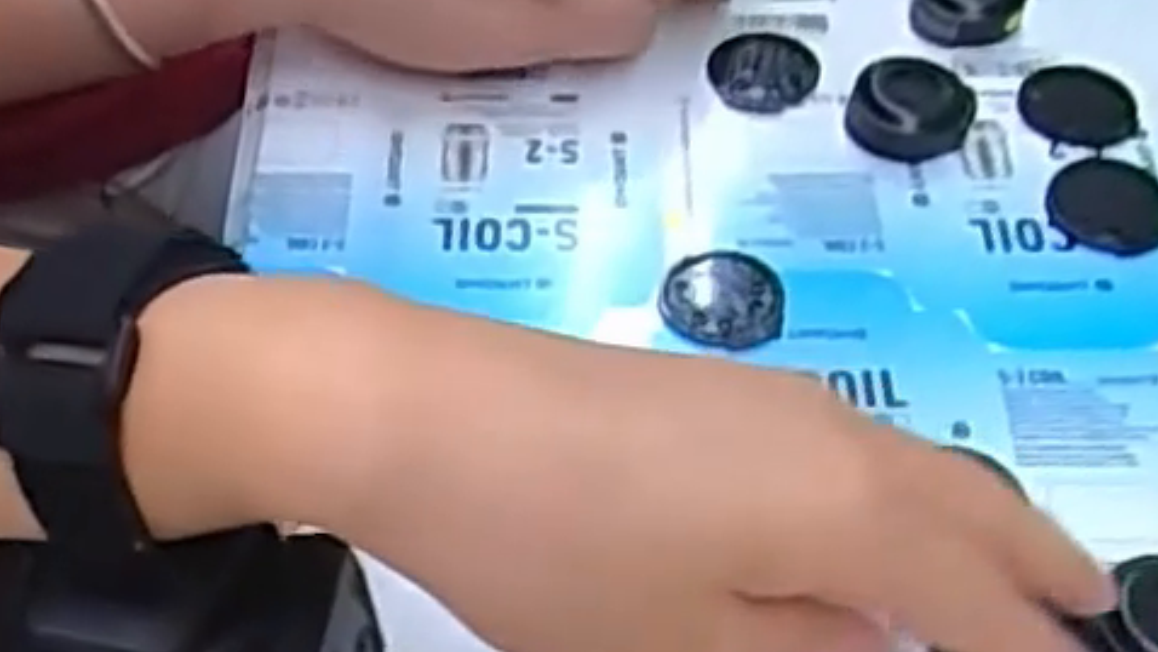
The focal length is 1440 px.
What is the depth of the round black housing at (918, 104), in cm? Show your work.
Endpoints: (845, 111), (976, 111)
True size ≈ 3.4 cm
Size in the image = 976 - 845 = 131 px
Distance = focal length * true size / size in the image = 1440 * 3.4 / 131 = 37.4 cm
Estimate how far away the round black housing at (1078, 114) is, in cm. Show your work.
Endpoints: (1016, 108), (1138, 108)
True size ≈ 3.2 cm
Size in the image = 1138 - 1016 = 122 px
Distance = focal length * true size / size in the image = 1440 * 3.2 / 122 = 37.8 cm
